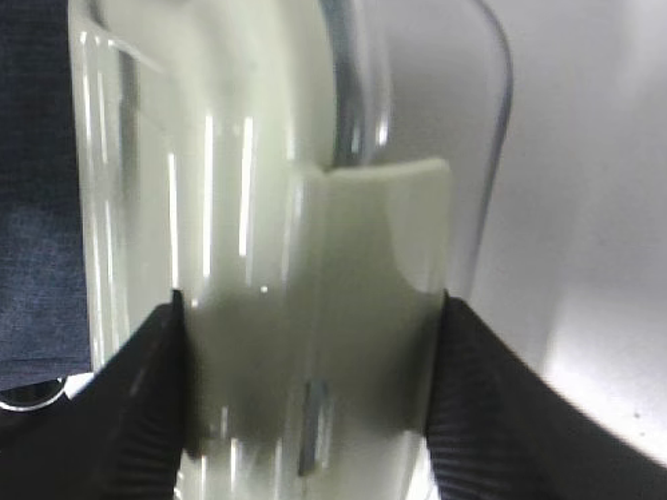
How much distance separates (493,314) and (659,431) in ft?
0.128

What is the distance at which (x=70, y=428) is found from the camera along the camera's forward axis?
0.254 ft

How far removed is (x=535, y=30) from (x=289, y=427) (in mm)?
85

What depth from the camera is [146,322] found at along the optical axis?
0.340 ft

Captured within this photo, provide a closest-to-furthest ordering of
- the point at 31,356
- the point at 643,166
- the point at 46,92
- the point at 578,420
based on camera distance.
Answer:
the point at 578,420, the point at 643,166, the point at 46,92, the point at 31,356

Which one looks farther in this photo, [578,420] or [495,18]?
[495,18]

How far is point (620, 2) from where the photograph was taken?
110 mm

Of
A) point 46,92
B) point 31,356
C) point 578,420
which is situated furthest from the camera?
point 31,356

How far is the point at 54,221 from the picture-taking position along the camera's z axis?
172mm

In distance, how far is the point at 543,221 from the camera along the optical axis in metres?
0.133

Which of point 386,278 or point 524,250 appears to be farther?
point 524,250

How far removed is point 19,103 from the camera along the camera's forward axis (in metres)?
0.156

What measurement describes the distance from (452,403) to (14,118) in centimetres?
12.3

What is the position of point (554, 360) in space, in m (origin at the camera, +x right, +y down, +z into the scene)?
(0.045, 0.022, 0.139)

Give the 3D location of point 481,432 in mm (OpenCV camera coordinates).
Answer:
(18, 23, 85)

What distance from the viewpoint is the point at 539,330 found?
0.141 m

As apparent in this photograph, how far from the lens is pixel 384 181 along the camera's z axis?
0.086m

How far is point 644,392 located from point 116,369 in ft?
0.305

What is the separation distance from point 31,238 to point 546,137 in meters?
0.131

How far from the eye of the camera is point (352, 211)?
0.282 feet

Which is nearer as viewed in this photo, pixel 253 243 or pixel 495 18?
pixel 253 243

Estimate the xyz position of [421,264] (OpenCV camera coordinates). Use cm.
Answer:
(1.3, 0.2, 9.6)
